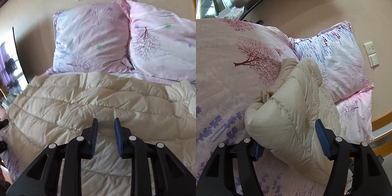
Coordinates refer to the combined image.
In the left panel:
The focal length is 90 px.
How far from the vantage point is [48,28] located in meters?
0.442

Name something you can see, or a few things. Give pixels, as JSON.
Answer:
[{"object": "mirror", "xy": [8, 72]}, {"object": "big cream puffy coat", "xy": [100, 105]}]

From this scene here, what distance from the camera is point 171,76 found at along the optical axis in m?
0.291

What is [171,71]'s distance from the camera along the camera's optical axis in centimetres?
27.3

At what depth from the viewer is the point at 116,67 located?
1.156 feet

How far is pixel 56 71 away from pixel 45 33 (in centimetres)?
36.3

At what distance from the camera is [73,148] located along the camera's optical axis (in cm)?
6.4

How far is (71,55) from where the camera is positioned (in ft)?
1.252

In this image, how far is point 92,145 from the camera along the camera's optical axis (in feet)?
0.242

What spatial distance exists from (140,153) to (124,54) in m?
0.387

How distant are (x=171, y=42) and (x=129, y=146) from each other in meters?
0.371

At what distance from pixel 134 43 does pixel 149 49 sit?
0.066 m

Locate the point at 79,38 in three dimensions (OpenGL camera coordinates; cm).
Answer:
(-8.9, 26.5, -34.8)

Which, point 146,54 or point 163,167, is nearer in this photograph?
point 163,167

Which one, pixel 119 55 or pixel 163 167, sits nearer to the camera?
pixel 163 167

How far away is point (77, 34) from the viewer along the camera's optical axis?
1.121ft

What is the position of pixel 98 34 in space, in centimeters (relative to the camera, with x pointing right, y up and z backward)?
(-0.5, 26.3, -32.0)

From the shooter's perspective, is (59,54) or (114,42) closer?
(114,42)
